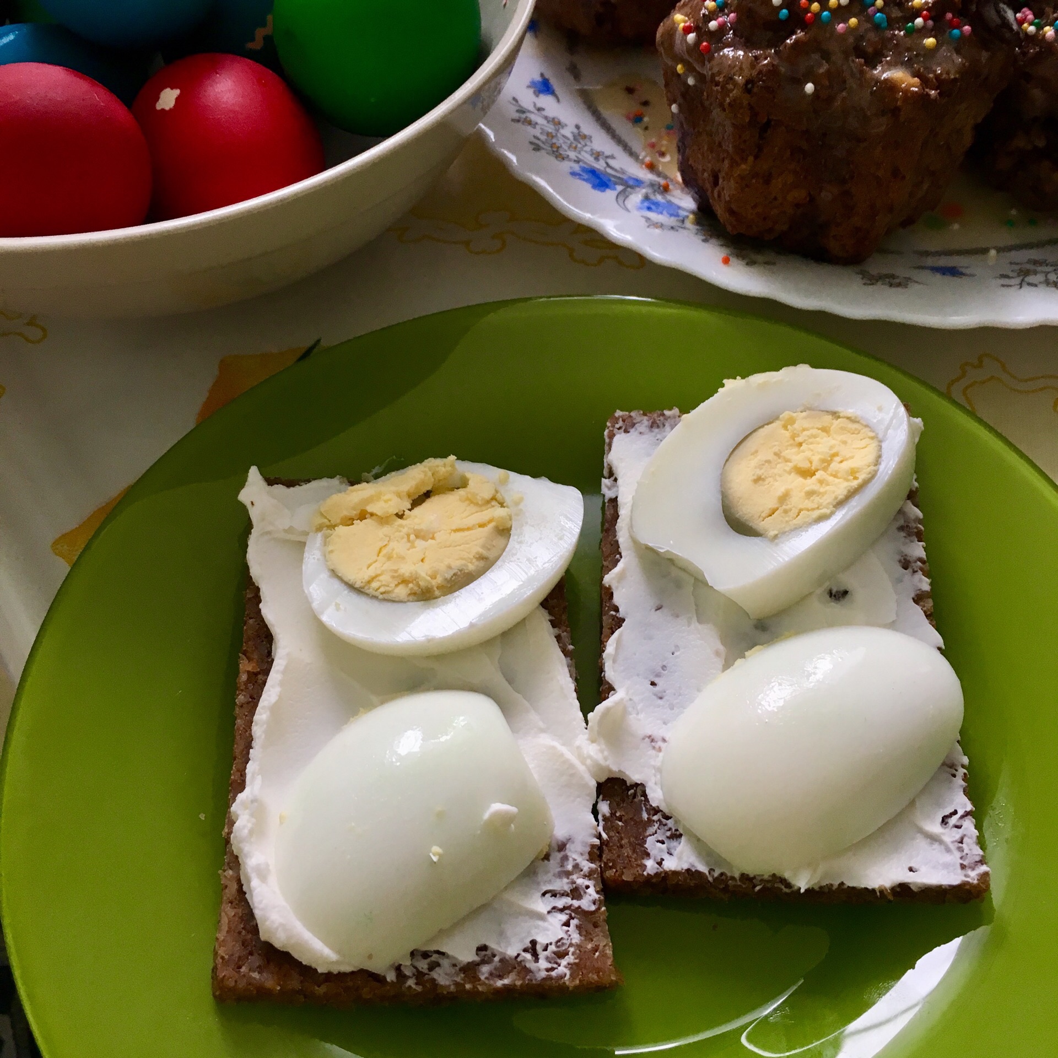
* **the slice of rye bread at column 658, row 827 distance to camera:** 29.6 cm
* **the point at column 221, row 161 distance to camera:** 31.9 cm
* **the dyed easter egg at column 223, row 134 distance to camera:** 31.9 cm
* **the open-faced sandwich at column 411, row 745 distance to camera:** 28.4 cm
